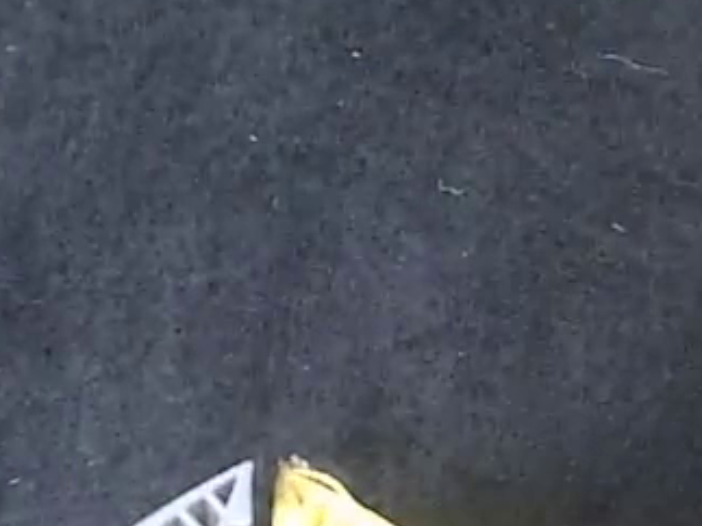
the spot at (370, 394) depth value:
13.8 cm
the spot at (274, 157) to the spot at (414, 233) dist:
2.3 cm
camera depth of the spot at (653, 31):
14.9 cm
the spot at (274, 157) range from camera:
14.5 cm
